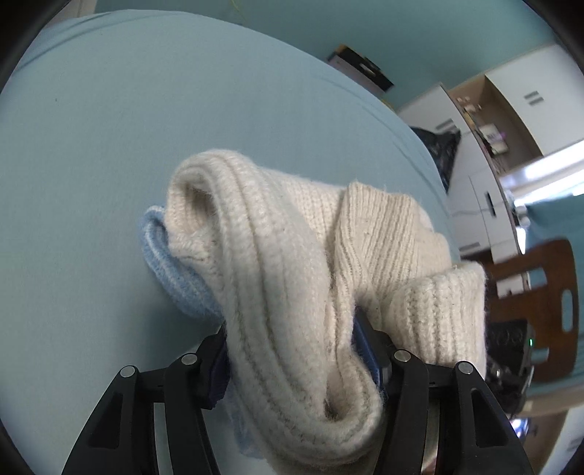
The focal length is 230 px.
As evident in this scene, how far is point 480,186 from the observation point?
1.179m

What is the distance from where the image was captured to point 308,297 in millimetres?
90

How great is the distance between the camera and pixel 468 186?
1.270 meters

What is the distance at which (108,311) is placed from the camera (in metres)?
0.140

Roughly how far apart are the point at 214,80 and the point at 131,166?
20.1cm

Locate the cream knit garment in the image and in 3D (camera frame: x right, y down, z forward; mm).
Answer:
[292,256], at (-1, 2, 91)

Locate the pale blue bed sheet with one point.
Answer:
(91, 164)

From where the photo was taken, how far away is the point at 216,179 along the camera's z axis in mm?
92

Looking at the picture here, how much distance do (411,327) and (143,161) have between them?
26.7cm

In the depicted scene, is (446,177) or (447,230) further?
(446,177)

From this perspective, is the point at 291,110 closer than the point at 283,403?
No

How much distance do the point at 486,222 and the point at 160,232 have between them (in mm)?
1791

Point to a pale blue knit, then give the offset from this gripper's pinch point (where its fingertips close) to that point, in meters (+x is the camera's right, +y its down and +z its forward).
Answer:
(172,270), offset (-0.087, -0.021, 0.013)

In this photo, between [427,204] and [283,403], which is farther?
[427,204]

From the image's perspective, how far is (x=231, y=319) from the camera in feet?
0.290

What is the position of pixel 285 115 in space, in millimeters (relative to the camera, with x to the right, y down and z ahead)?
(-14, -221, 320)

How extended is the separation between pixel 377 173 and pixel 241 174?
0.420 meters

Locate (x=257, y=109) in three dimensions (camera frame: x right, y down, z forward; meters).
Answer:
(-0.056, -0.217, 0.291)

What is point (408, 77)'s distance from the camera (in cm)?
135.8

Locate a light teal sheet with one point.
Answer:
(110,146)

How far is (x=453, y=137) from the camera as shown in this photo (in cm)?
122.1
